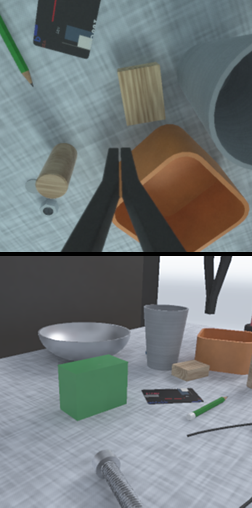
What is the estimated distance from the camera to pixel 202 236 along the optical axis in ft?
0.81

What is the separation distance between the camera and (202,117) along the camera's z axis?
5.34 inches

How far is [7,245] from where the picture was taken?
1.018ft

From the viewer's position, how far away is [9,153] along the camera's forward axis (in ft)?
0.83

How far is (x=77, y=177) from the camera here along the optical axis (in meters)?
0.27

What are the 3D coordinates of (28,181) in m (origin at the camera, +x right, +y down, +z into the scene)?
(-0.117, 0.066, 0.268)

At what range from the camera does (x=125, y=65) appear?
0.718ft

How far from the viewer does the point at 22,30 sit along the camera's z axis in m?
0.20

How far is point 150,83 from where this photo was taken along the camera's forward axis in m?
0.21

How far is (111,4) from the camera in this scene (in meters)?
0.20

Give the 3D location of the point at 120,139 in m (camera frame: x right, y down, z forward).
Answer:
(-0.007, 0.014, 0.252)
